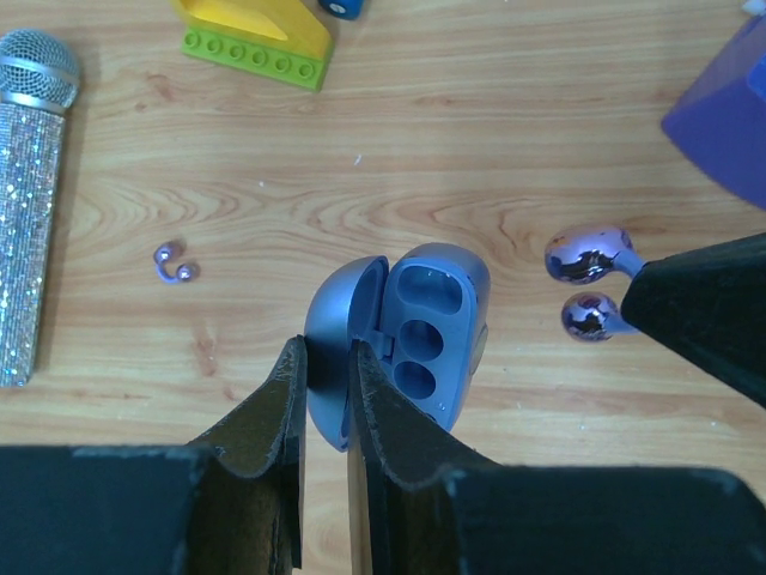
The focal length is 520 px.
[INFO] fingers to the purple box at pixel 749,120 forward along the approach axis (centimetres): 12.8
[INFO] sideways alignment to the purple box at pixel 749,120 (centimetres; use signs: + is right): +19.0
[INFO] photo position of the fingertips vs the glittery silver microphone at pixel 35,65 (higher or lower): lower
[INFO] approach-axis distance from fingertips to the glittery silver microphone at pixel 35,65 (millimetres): 226
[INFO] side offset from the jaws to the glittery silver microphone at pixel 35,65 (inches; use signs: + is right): -7.2
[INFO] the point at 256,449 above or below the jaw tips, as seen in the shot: below
